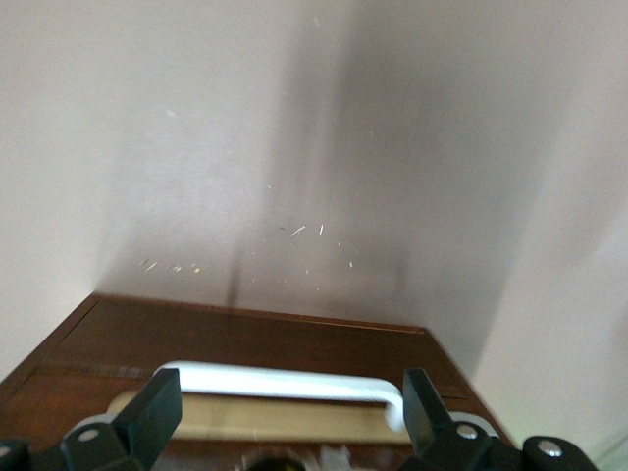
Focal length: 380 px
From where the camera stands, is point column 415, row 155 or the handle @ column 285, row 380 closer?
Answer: the handle @ column 285, row 380
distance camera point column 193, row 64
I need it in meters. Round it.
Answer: about 0.31 meters
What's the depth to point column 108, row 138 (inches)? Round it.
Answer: about 13 inches
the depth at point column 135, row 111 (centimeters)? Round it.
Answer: about 32 centimeters
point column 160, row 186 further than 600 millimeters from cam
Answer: no
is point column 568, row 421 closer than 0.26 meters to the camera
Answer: no
